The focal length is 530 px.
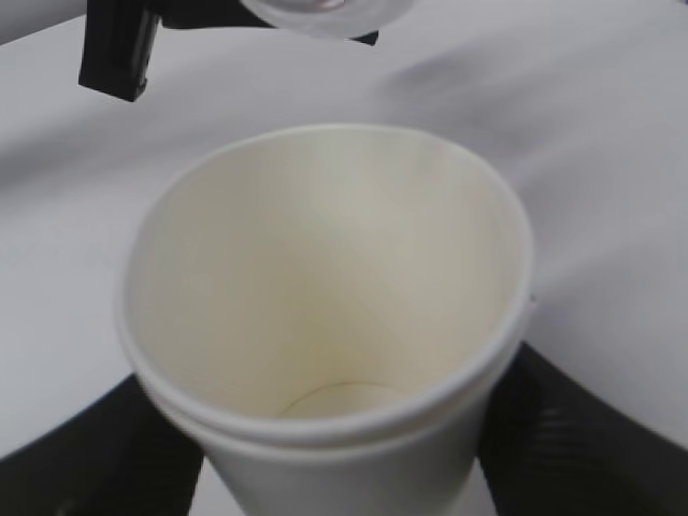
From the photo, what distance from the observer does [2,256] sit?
0.317 metres

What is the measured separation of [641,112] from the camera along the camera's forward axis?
0.293 meters

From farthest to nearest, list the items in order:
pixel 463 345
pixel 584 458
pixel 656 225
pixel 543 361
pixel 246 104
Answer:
pixel 246 104, pixel 656 225, pixel 463 345, pixel 543 361, pixel 584 458

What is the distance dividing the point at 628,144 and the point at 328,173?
22.1 cm

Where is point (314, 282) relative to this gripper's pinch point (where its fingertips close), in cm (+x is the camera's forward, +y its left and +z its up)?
(1.4, 0.7, 1.4)

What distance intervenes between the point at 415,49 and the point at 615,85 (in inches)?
5.56

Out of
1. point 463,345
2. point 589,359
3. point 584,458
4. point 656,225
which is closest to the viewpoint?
point 584,458

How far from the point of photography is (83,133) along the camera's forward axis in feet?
1.318

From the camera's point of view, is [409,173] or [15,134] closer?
[409,173]

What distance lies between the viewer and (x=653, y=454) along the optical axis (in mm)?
69

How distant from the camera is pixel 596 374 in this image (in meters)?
0.196

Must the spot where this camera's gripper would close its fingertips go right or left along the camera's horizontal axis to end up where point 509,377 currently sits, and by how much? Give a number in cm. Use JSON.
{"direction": "right", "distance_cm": 3.0}

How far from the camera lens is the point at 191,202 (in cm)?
10.5

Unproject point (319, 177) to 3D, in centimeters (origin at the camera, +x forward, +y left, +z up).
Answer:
(11.9, 0.6, 1.4)

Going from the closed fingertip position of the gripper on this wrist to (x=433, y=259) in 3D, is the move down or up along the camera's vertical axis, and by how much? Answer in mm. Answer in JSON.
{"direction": "up", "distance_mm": 21}

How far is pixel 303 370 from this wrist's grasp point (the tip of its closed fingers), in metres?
0.037

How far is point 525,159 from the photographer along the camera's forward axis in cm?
28.5

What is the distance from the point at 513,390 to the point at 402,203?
0.154ft

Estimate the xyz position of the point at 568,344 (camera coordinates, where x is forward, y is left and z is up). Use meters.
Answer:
(0.206, -0.086, -0.041)

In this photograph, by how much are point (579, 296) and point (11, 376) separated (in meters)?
0.260

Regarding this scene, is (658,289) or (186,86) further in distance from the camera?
(186,86)

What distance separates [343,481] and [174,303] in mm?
47

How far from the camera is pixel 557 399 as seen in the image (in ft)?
0.275

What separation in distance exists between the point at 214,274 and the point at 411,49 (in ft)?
1.066

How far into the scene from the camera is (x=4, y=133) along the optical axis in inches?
16.79

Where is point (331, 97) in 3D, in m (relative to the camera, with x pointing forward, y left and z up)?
(0.370, 0.010, 0.099)
